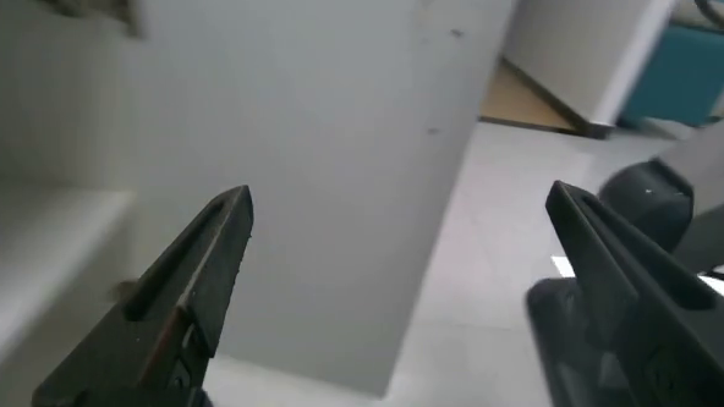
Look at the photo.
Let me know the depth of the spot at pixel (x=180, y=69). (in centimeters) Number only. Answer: 43.0
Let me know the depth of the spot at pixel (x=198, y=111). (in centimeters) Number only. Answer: 45.3
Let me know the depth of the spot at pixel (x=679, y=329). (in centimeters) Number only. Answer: 7.1
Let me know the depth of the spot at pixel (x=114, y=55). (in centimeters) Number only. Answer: 42.1
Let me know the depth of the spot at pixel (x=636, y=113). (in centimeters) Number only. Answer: 191.3
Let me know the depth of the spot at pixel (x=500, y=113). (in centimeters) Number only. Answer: 202.2
